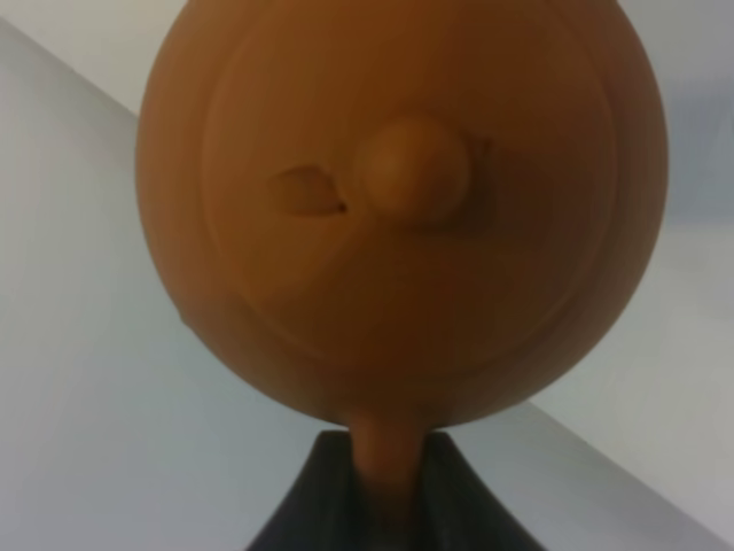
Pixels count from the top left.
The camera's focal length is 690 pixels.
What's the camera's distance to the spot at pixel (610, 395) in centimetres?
That's 28.5 centimetres.
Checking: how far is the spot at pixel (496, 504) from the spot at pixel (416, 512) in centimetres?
approx 1.2 centimetres
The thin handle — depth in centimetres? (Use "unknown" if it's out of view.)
Roughly 9.8 centimetres from the viewpoint.
